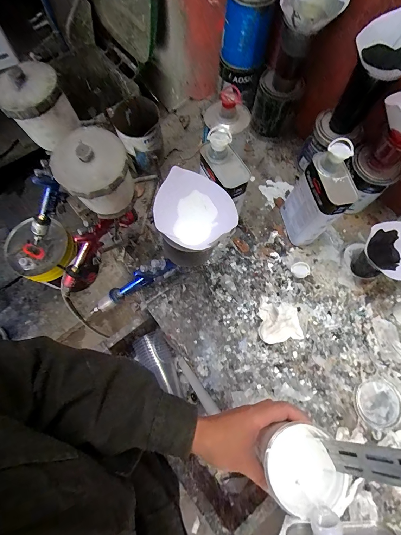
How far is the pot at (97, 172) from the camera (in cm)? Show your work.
Endpoints: (100, 127), (100, 217)
Physical size ≈ 13.7 cm
Size in the image = 217 − 127 = 90 px
Focal length ≈ 270 px
Depth = focal length × physical size ÷ size in the image = 270 × 13.7 ÷ 90 = 41.1 cm
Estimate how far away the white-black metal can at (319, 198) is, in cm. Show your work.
Endpoints: (353, 149), (283, 220)
Physical size ≈ 21.1 cm
Size in the image = √((353 − 283)² + (220 − 149)²) = 100 px
Depth = focal length × physical size ÷ size in the image = 270 × 21.1 ÷ 100 = 57.0 cm
